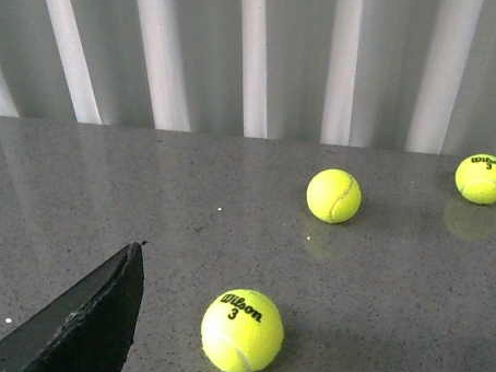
Query: From the wrist camera view, how far is the tennis ball at [240, 327] from the fingertips?
Result: roughly 26.3 centimeters
